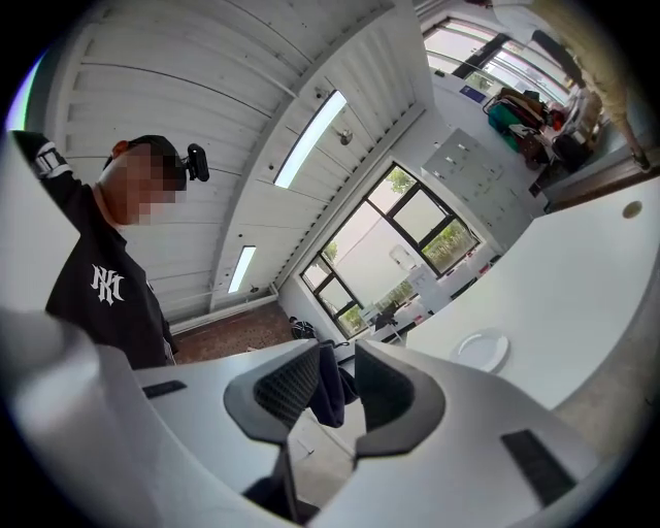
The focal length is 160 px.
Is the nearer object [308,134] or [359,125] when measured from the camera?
[308,134]

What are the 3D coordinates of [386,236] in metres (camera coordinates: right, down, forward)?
(1.088, -0.531, 3.070)

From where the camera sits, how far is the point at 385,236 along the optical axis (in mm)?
3082

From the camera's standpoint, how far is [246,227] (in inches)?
88.87

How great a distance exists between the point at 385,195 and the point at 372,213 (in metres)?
0.466

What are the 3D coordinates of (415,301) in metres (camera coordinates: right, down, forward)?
(1.364, 0.652, 2.375)

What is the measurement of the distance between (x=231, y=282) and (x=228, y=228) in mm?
1043

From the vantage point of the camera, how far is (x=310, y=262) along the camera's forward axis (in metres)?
3.985

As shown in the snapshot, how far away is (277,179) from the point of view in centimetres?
158.8

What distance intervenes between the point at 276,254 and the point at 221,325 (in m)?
2.081

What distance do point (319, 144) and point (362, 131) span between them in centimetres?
86.6

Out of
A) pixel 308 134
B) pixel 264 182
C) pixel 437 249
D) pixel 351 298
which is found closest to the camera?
pixel 308 134

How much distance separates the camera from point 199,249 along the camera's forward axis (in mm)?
1876

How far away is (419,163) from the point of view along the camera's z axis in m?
2.290

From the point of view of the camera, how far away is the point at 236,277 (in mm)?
2390

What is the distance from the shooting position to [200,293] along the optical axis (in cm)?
248.6

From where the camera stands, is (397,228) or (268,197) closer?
(268,197)

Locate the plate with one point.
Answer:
(481,349)
